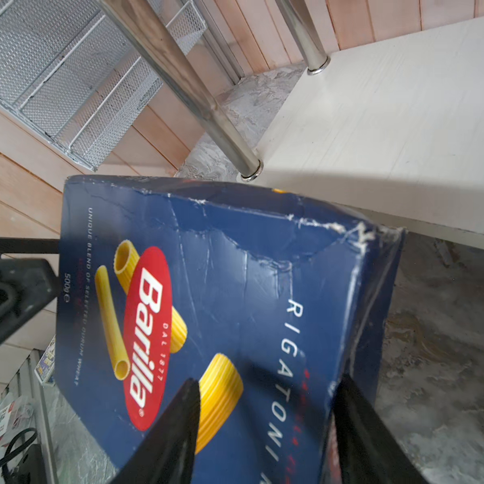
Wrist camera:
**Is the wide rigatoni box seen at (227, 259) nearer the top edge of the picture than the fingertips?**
Yes

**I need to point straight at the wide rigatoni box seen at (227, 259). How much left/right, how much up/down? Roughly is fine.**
Left: 1 cm / up: 4 cm

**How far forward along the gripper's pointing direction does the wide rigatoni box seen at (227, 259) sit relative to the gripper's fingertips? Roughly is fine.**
2 cm

